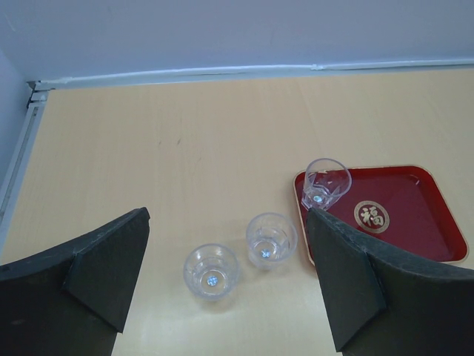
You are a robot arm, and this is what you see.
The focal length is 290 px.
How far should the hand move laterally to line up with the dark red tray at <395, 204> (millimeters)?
Around 259 mm to the right.
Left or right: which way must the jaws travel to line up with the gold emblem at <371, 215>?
Should be right.
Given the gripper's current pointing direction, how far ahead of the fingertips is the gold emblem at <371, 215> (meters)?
Estimated 0.161 m.
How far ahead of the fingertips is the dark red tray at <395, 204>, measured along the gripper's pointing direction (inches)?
I'd say 7.2 in.
